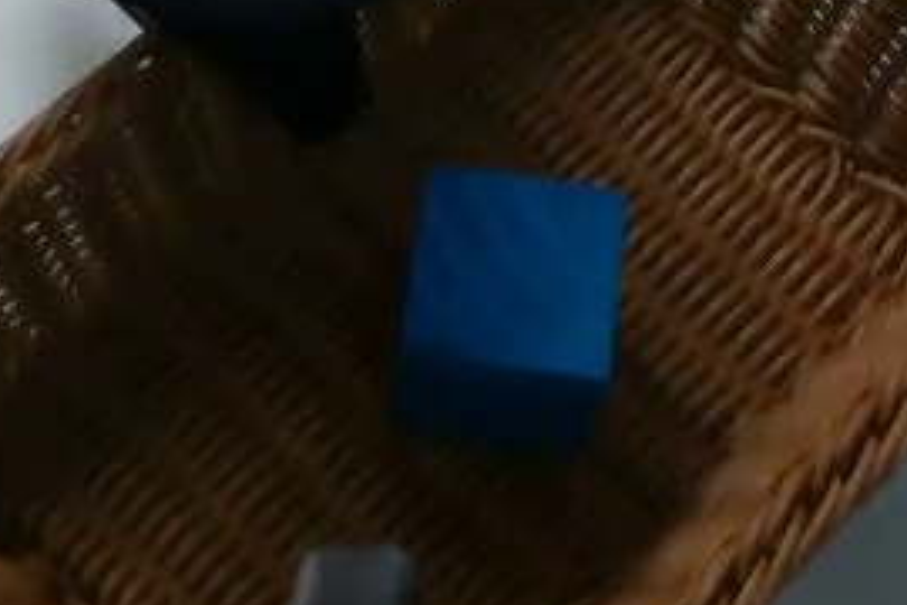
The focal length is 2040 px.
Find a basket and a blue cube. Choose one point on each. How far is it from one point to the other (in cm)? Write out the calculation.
Basket: pixel (82, 408), depth ≈ 52.2 cm
Blue cube: pixel (515, 280), depth ≈ 48.3 cm
Difference in the image plane ≈ 11.3 cm
Depth difference = 52.2 − 48.3 = 3.9 cm
Total distance = √(difference in the image plane² + depth difference²) = √(11.3² + 3.9²) = 12.0 cm
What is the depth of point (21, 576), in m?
0.489
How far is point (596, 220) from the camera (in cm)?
49.1
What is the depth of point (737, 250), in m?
0.550
